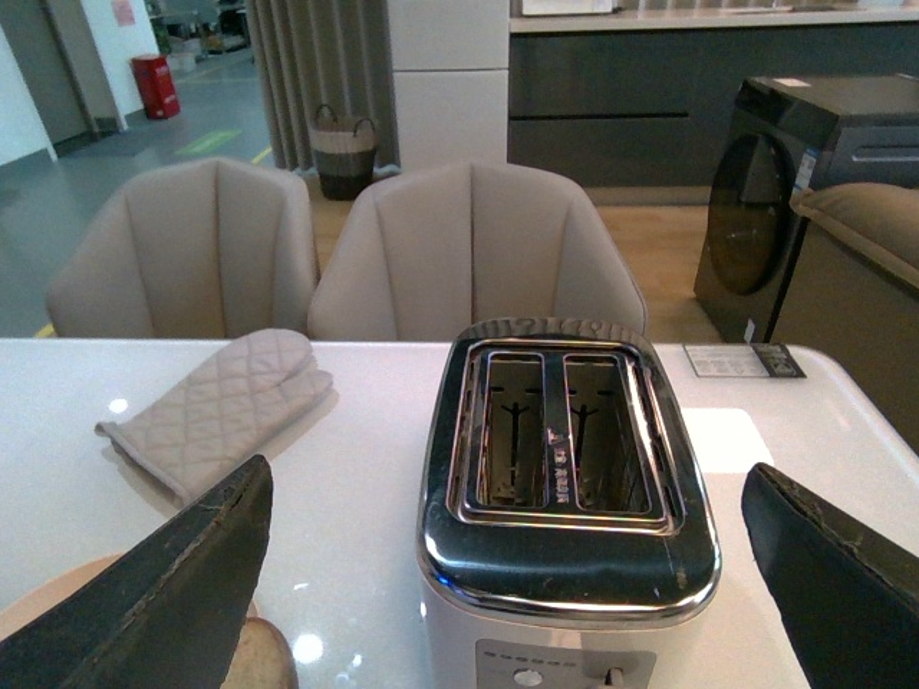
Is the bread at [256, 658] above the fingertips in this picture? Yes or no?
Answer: No.
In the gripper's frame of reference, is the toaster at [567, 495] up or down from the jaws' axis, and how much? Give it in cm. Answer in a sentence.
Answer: The TCP, moving up or down in the end effector's frame to center on the toaster at [567, 495], needs to go 14.7 cm down.
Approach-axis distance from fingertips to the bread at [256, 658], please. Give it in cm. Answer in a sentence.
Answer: The forward offset of the bread at [256, 658] from the gripper's fingertips along the gripper's pointing direction is 14.0 cm.
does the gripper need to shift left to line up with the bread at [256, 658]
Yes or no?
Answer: yes
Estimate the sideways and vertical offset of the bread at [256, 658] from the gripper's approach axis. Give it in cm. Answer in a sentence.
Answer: Aligning the claw with the bread at [256, 658] in gripper coordinates takes 13.9 cm left and 28.4 cm down.
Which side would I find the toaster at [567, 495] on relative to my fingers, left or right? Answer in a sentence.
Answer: The toaster at [567, 495] lies to the gripper's right.
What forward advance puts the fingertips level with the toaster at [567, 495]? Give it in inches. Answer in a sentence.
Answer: Measured along the approach axis, the fingertips are short of the toaster at [567, 495] by 5.8 in.
